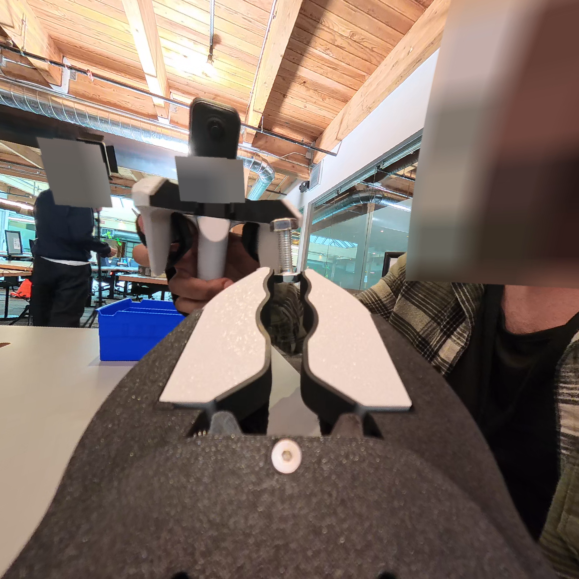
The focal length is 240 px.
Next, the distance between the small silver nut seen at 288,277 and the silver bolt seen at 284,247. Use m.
Looks like 0.016 m.

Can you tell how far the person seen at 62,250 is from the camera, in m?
The camera is 1.644 m from the person seen at 62,250.

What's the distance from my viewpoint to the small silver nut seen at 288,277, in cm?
The depth is 12.7 cm.

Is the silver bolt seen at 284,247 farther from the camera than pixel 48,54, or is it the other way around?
It would be pixel 48,54.

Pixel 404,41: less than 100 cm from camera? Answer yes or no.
no

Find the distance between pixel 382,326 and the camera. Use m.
Somewhere near 0.088 m.

